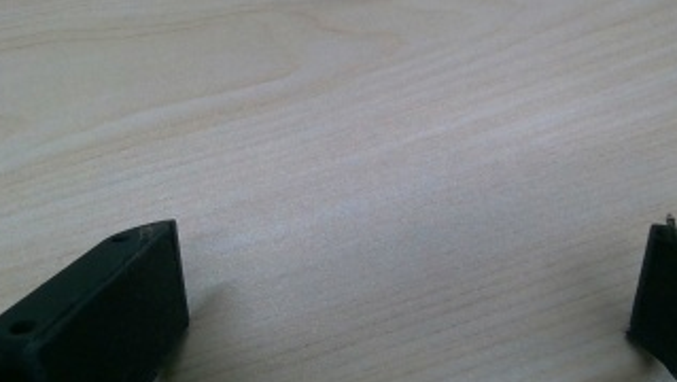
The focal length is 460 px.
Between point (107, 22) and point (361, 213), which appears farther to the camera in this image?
point (107, 22)

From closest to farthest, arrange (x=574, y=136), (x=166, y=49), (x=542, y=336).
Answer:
(x=542, y=336) → (x=574, y=136) → (x=166, y=49)

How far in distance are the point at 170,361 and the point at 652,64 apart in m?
0.146

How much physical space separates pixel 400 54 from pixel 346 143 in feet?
0.111

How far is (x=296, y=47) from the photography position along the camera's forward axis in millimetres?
137

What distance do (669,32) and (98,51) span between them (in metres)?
0.167

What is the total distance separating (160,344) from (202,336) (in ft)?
0.062

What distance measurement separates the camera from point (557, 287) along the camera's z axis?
9.7 cm

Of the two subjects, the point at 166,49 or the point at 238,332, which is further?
the point at 166,49

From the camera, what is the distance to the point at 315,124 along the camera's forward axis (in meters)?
0.123

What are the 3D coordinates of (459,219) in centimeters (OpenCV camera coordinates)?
(2.8, 0.7, 10.7)

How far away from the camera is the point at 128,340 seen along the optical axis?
71mm

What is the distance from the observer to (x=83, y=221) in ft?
0.371

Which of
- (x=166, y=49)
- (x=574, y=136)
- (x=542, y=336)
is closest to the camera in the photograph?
(x=542, y=336)

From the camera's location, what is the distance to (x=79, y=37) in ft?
0.471

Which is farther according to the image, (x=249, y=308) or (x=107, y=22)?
(x=107, y=22)

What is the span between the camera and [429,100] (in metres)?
0.124

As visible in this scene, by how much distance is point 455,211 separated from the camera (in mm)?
108

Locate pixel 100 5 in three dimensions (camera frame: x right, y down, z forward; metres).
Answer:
(-0.073, -0.057, 0.150)

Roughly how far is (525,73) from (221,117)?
84mm

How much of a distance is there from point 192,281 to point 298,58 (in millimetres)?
69

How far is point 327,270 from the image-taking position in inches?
4.04

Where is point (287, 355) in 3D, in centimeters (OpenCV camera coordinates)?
(-1.0, 3.4, 9.5)
